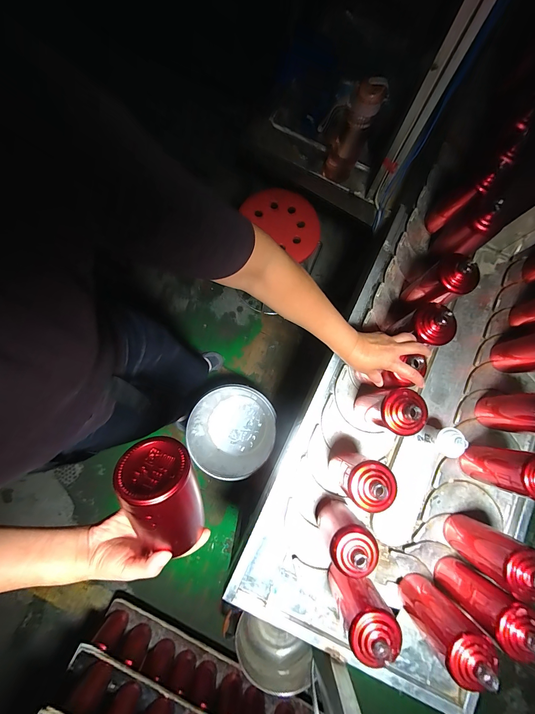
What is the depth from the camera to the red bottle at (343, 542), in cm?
55.5
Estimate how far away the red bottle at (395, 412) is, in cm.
58.7
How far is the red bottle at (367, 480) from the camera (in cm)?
57.0
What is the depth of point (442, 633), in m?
0.496
